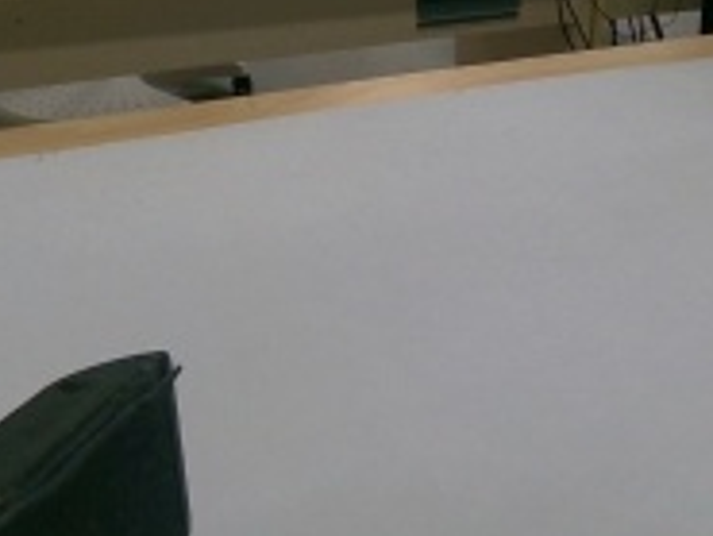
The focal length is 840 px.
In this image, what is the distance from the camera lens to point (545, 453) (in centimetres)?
21.5

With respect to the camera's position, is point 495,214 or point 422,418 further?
point 495,214

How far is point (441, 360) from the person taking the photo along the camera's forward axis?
0.833 ft

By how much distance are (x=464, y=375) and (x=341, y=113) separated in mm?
222

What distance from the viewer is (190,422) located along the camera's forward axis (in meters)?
0.237

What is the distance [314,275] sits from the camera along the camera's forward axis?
30.2cm

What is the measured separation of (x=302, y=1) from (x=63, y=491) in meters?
1.485

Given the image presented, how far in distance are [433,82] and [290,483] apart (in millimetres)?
368

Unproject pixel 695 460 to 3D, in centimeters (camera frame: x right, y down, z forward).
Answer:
(8.9, 5.1, 20.8)

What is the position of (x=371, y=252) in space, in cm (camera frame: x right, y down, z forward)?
(0.7, -0.5, 31.4)

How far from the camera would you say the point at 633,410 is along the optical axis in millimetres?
227

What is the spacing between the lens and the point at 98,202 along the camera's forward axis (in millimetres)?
359

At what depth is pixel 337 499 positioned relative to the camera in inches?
8.17

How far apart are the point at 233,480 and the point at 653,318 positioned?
143 millimetres

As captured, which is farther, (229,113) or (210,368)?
(229,113)

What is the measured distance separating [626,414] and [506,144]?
7.75 inches

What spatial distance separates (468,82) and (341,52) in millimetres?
1057

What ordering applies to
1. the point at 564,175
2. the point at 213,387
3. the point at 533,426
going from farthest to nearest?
the point at 564,175 > the point at 213,387 > the point at 533,426

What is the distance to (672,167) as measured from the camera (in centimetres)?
36.9

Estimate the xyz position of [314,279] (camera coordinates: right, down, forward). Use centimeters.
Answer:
(-1.4, 0.4, 29.8)

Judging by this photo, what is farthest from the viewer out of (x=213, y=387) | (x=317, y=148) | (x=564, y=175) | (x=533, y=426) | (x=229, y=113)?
(x=229, y=113)

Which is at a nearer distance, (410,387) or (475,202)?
(410,387)

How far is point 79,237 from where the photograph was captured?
334 mm
